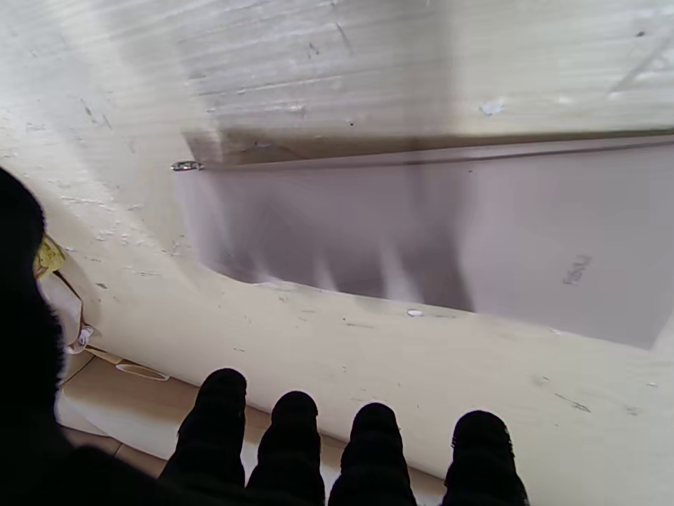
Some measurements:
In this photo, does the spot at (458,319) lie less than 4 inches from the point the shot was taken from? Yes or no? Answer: No.
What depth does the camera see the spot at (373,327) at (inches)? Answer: 9.7 inches or so.
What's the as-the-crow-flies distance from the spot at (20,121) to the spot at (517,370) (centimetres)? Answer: That's roughly 33.4 centimetres.
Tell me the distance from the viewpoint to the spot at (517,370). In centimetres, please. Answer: The spot at (517,370) sits about 22.3 centimetres away.
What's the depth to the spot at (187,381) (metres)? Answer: 0.574 metres.
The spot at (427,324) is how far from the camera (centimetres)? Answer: Around 22.2 centimetres.
